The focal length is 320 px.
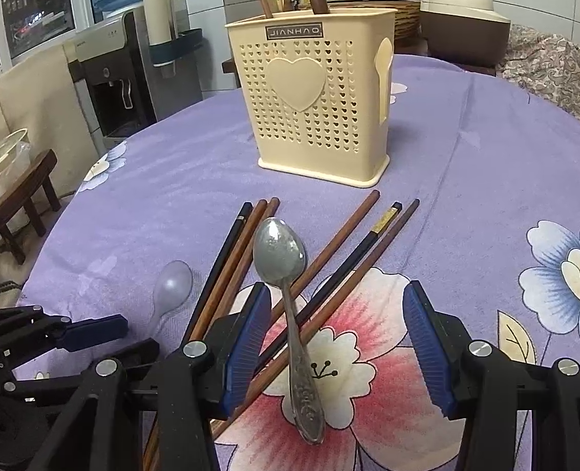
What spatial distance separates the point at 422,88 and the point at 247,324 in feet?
1.579

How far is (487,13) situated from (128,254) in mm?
784

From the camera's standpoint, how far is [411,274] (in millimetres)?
202

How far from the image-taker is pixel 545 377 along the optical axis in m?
0.059

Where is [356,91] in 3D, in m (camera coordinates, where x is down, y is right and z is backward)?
(-0.109, 0.048, -0.218)

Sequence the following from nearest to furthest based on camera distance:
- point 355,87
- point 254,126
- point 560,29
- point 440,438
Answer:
point 440,438
point 355,87
point 254,126
point 560,29

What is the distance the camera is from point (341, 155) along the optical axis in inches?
10.63

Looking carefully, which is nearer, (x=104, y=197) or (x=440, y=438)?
(x=440, y=438)

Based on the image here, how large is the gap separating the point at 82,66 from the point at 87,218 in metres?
0.878

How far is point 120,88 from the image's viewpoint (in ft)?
2.761

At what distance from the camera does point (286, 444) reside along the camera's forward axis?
0.139 m

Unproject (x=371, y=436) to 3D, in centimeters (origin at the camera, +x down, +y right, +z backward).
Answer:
(10.4, 3.7, -13.4)

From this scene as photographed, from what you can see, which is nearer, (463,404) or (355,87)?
(463,404)

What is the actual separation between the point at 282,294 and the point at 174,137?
1.087 ft

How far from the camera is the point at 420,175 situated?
27.7 cm

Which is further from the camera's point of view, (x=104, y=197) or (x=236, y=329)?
(x=104, y=197)

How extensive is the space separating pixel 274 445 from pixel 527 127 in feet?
1.474

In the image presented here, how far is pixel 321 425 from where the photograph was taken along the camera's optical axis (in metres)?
0.137

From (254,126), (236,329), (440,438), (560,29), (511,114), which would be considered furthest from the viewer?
(560,29)

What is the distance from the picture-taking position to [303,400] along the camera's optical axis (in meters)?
0.146

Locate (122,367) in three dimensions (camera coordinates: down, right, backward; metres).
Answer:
(0.037, -0.048, -0.074)

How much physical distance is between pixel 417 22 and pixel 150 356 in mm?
943

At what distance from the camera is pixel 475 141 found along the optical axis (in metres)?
0.308
